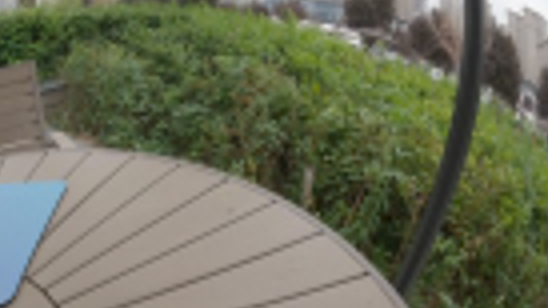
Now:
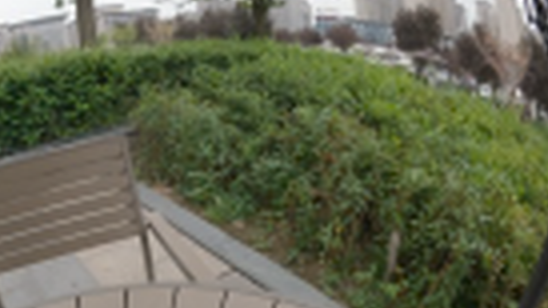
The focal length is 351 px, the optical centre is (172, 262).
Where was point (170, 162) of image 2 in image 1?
[93, 111]
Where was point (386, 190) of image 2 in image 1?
[301, 131]
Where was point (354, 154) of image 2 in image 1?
[270, 97]
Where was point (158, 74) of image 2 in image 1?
[91, 33]
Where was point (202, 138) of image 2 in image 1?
[124, 87]
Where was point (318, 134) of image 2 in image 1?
[235, 79]
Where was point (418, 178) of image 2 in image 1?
[333, 117]
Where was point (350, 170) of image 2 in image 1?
[264, 111]
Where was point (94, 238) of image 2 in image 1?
[0, 154]
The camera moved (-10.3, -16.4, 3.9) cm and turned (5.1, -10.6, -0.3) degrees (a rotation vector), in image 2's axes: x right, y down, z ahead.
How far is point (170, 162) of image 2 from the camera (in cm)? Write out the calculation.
Match in image 1: (93, 111)
Lens distortion: too large to triangulate
Estimated depth: about 259.5 cm
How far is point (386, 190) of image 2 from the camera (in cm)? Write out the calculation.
Match in image 1: (301, 131)
Lens distortion: too large to triangulate
Estimated depth: about 142.3 cm
